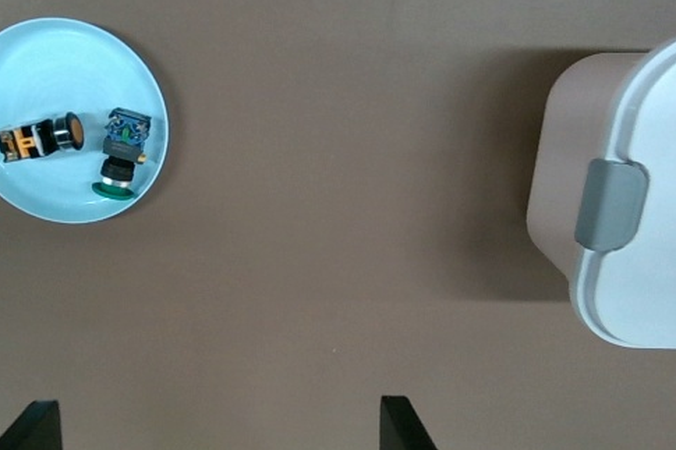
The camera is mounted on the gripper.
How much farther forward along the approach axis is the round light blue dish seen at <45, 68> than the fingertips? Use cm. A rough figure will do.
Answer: 33cm ahead.
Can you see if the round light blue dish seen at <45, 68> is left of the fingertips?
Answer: Yes.
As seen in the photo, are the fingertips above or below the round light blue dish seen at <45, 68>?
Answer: The fingertips appear below the round light blue dish seen at <45, 68> in the photo.
